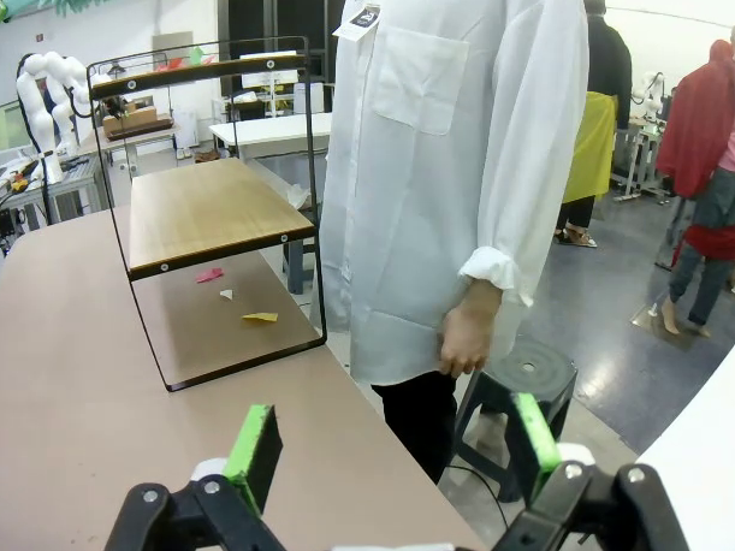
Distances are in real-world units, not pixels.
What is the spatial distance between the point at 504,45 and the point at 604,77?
2328 millimetres

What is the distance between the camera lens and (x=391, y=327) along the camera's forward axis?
2.281 ft

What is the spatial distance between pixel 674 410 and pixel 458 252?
4.880 feet

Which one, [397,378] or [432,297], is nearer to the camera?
[432,297]

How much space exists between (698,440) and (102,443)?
0.667 meters

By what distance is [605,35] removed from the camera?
2.055m

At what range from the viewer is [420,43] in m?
0.505

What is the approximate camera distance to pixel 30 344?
1.714 ft

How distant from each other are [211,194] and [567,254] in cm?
257.2

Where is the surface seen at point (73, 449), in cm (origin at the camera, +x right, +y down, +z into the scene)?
(-32.3, 18.8, 37.0)

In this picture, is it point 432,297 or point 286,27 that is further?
point 286,27

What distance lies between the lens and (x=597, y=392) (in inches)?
60.79

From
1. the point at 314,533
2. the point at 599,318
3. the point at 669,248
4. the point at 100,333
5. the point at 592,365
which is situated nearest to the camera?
the point at 314,533

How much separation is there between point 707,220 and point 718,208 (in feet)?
0.279

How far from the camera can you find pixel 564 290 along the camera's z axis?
88.57 inches

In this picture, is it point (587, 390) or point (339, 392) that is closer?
point (339, 392)

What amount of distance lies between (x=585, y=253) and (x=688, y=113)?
52.13 inches

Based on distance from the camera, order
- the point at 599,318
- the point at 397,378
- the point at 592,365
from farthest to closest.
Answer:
1. the point at 599,318
2. the point at 592,365
3. the point at 397,378

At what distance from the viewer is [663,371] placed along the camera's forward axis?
161.0 cm

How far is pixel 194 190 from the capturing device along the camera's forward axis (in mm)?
596

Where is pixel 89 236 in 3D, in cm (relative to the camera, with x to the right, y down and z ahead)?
(-65.6, -9.6, 87.6)

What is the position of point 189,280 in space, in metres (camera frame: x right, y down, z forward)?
(-0.301, 0.008, 0.691)

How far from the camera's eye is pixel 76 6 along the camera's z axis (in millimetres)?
3969
